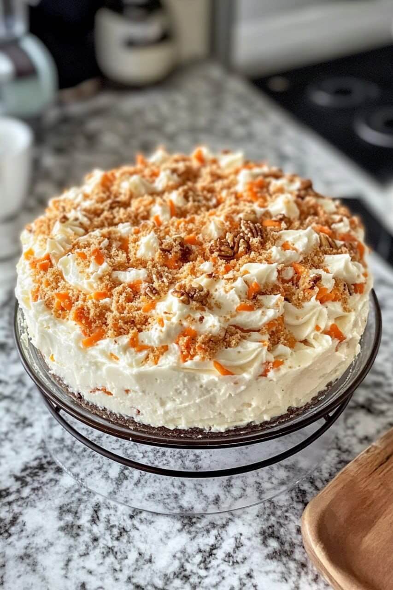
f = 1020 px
The distance separating the round cake at (x=196, y=291) and point (x=201, y=193) is roughly 135 mm.
The z-distance from the camera to the round cake at (x=196, y=291) is 694 mm.
The distance from the camera to point (x=253, y=282) is 705 mm.
Measured point to point, point (x=253, y=282) and point (x=214, y=503) are 159 mm apart.
